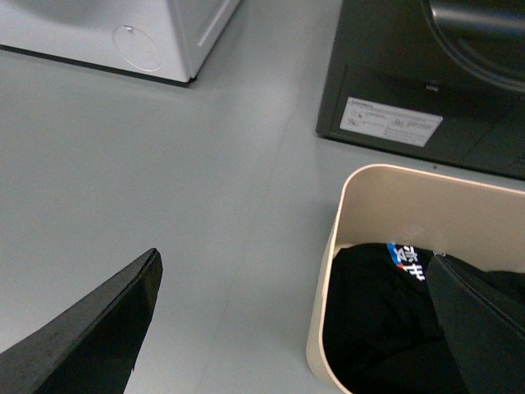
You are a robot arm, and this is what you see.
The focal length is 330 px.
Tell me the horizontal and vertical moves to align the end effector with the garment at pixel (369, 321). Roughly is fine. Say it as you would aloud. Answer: right: six inches, then down: twelve inches
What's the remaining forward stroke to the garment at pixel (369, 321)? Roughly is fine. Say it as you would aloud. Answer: nine inches
